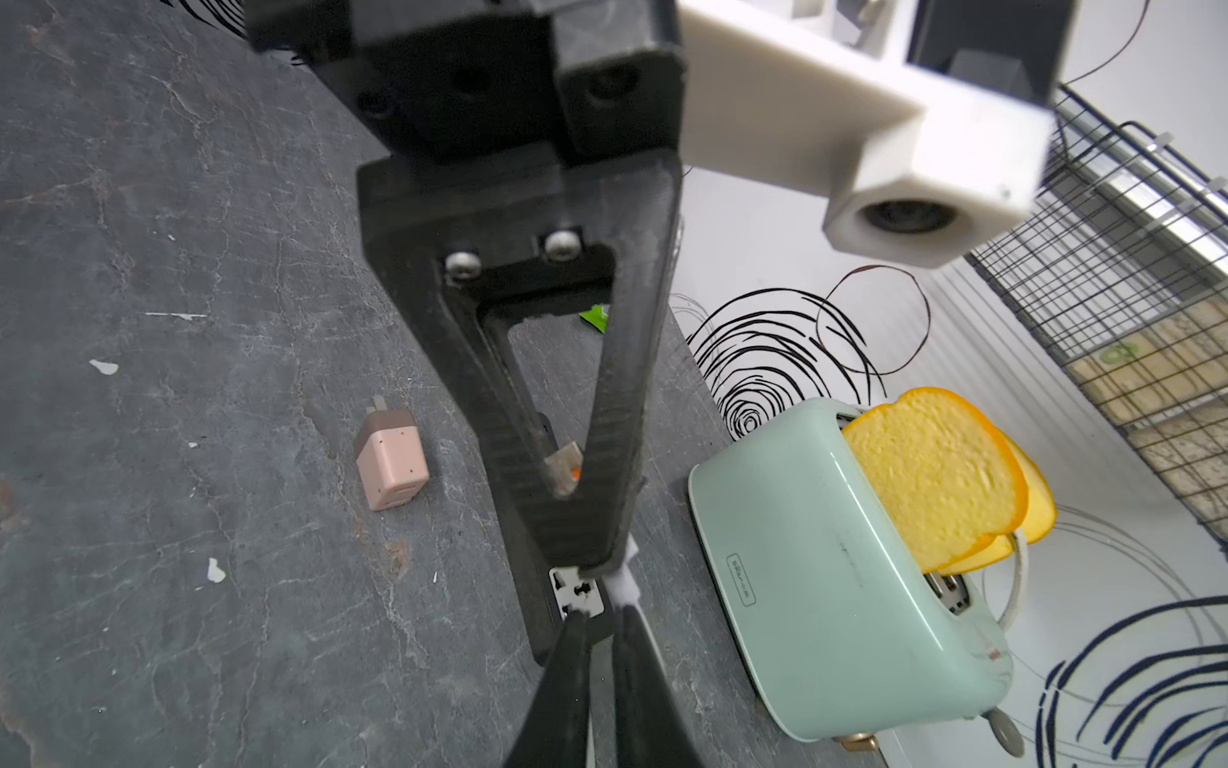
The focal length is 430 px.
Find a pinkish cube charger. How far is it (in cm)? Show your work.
Location: (394, 473)
Opposite edges: (357, 465), (422, 448)
Span in pixels = sqrt((422 - 357)**2 + (465 - 448)**2) = 67 px
Physical span ~ 4.0 cm
Distance = focal length * physical span / span in pixels = 430 * 4.0 / 67 = 25.7 cm
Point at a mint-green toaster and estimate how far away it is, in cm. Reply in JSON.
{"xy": [872, 646], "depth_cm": 29.2}
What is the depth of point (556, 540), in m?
0.09
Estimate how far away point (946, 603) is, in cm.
30.7
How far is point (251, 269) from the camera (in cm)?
29.7
